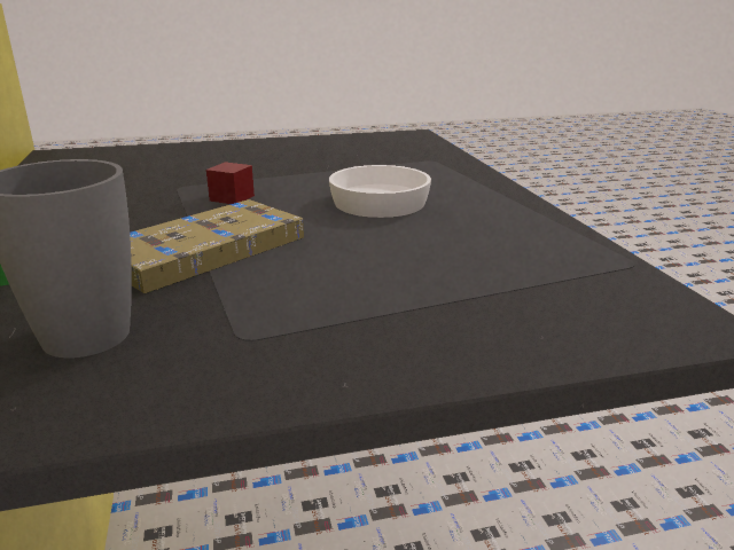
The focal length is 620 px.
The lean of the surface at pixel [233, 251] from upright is 0 degrees.
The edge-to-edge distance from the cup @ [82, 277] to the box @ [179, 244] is 3.9 cm.
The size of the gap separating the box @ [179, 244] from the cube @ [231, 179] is 5.7 cm.
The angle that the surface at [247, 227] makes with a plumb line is 90 degrees.
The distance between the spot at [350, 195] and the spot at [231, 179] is 16.1 cm.
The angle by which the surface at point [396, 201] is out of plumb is 9 degrees.
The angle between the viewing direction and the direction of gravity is 65 degrees.
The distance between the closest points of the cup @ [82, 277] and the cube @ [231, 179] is 29.5 cm.
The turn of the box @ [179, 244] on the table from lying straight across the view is 47 degrees.
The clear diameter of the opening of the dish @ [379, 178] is 12.2 cm.
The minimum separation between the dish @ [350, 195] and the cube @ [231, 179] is 10.7 cm.
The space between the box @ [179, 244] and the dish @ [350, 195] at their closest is 8.8 cm.
